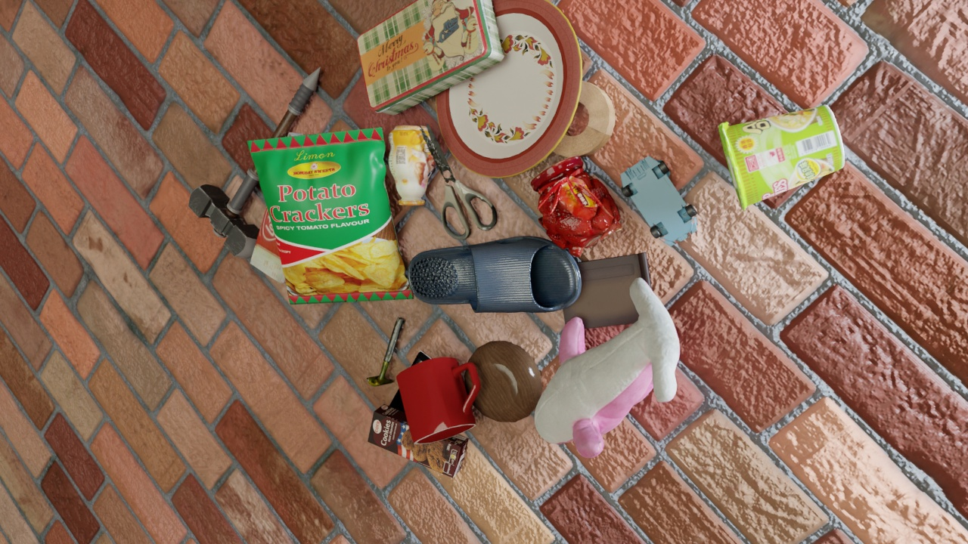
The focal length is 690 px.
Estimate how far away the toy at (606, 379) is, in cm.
83.5
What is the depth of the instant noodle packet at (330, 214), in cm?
98.6
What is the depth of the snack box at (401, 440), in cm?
101.4
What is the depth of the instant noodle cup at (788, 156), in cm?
74.4
